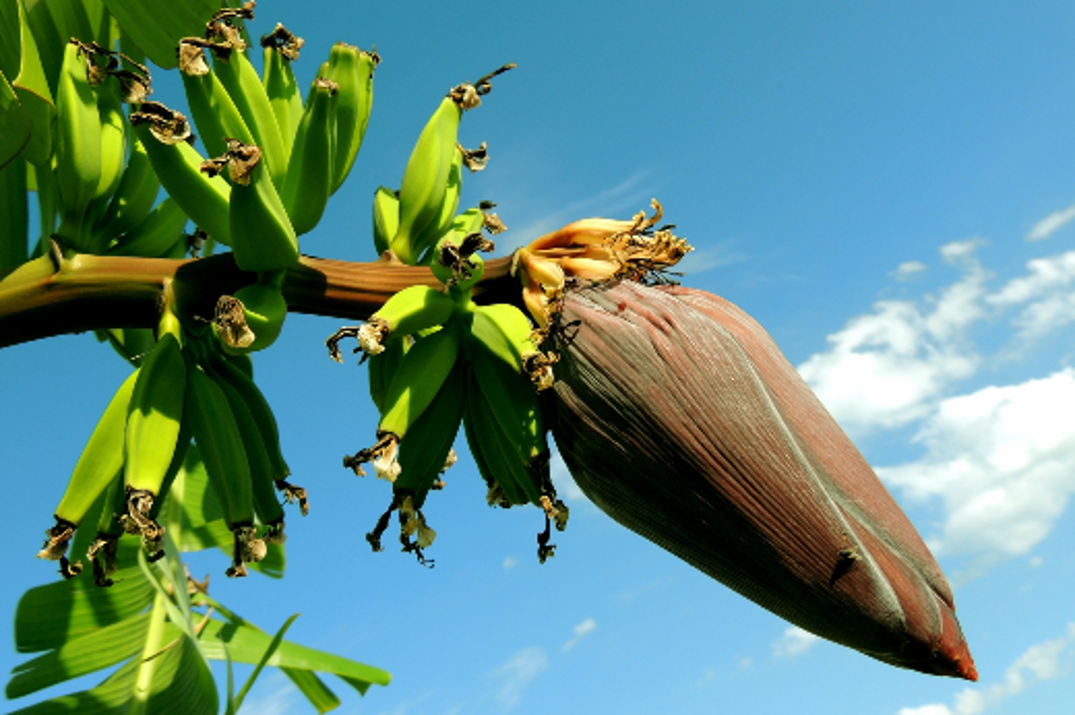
Operator: Tell me how far into the scene the banana bunch located at [455, 391] sits, measured from the camera. I need it in centimetres. Number only.
Robot: 61.2
Operator: Which is the more distant of the spot at [79, 151] and the spot at [801, 457]?
Robot: spot at [79, 151]
Operator: Depth reading at the green banana located at [154, 428]? I need it in centimetres. Number only.
Robot: 56.2
Operator: The spot at [734, 346] closer than 80 cm to the lens?
Robot: Yes
Operator: Please report the distance between the lens and the spot at [9, 135]. I need it in centimetres. Number only.
Robot: 57.8
